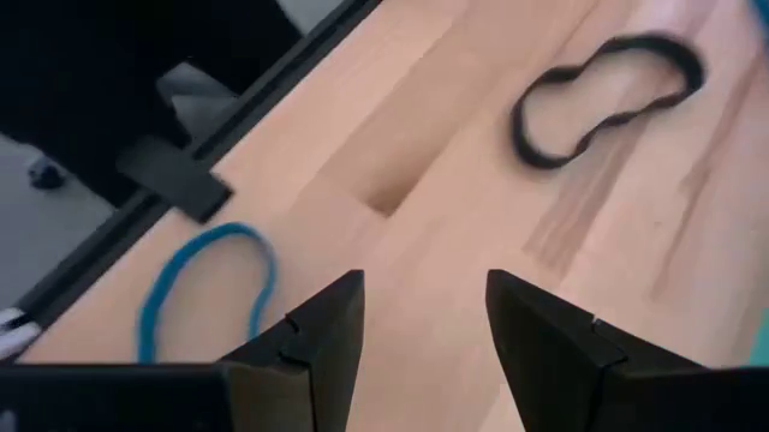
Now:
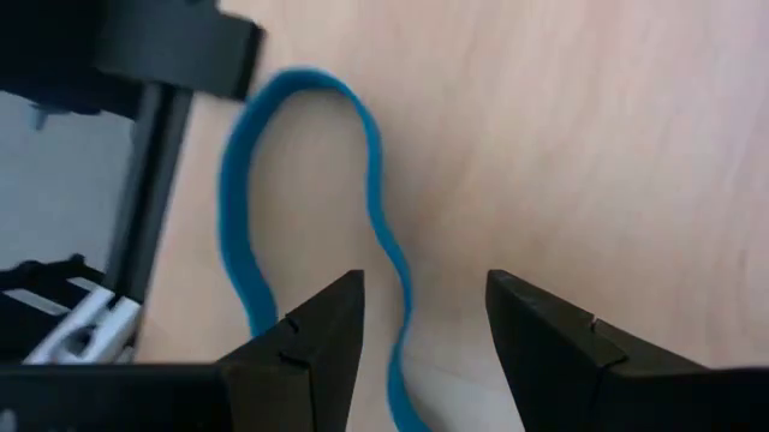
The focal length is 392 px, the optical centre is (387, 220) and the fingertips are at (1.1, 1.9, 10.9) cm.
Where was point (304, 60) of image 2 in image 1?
[248, 219]
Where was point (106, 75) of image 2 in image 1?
[119, 172]
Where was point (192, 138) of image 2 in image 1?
[152, 234]
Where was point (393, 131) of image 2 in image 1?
[287, 276]
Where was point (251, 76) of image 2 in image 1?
[214, 213]
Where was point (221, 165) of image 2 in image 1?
[171, 256]
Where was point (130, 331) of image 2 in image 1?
[19, 348]
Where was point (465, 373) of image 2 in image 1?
out of view
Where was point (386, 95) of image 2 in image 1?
[292, 253]
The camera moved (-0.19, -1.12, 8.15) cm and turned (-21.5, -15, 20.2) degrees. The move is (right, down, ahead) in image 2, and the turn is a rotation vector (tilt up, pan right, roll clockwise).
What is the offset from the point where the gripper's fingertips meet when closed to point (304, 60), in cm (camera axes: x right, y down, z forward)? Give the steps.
In image 1: (248, 219)
Lens distortion: small
Corrected for the turn = (248, 219) rotated by (21.5, 15, -20.2) degrees = (333, 103)
Shift in y = 103 − 60 = 43 px
Pixels from centre = 103 − 220 = -117 px
Depth = (focal length × move down − pixels from centre × move ahead) / shift = (392 × (-1.12) − (-117) × 8.15) / 43 = (-439.04 − (-953.55)) / 43 = 514.51 / 43 = 12.0 cm
Right of the camera = (x − centre x) × depth / focal length = (304 − 387) × 12.0 / 392 = -2.5 cm
Down from the camera = (y − centre y) × depth / focal length = (60 − 220) × 12.0 / 392 = -4.9 cm
From the fingertips = (right, down, depth) − fingertips = (-2.5, -4.9, 12.0) − (1.1, 1.9, 10.9) = (-3.6, -6.8, 1.1) cm
Between the fingers? no
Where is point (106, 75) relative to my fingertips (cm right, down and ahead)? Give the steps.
In image 1: (119, 172)
Lens distortion: small
Corrected for the turn = (119, 172) rotated by (21.5, 15, -20.2) degrees = (211, 106)
Shift in x = 211 − 106 = 105 px
Pixels from centre = 211 − 387 = -176 px
Depth = (focal length × move right − pixels from centre × move ahead) / shift = (392 × (-0.19) − (-176) × 8.15) / 105 = (-74.48 − (-1434.4)) / 105 = 1359.92 / 105 = 13.0 cm
Right of the camera ≈ -9.5 cm
Down from the camera ≈ -4.9 cm
From the fingertips = (right, down, depth) − fingertips = (-9.5, -4.9, 13.0) − (1.1, 1.9, 10.9) = (-10.6, -6.8, 2.1) cm
Between the fingers? no
